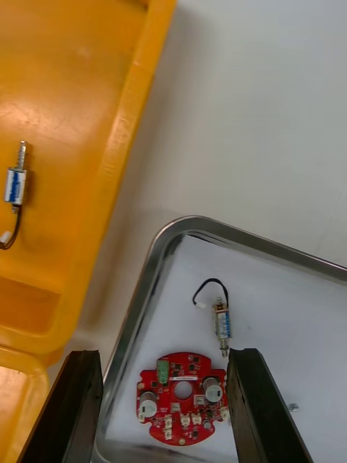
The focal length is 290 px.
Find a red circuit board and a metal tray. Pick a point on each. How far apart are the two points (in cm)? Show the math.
Red circuit board: at (194, 418), depth ≈ 27.3 cm
Metal tray: at (164, 248), depth ≈ 24.2 cm
Gap across the image ≈ 17.1 cm
Depth gap = 27.3 − 24.2 = 3.1 cm
Straight-line distance = √(gap across the image² + depth gap²) = √(17.1² + 3.1²) = 17.4 cm
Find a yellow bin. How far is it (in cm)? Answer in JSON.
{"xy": [79, 90], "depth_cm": 24.8}
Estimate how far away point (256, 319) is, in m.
0.285
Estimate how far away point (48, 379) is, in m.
0.211
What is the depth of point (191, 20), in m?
0.250
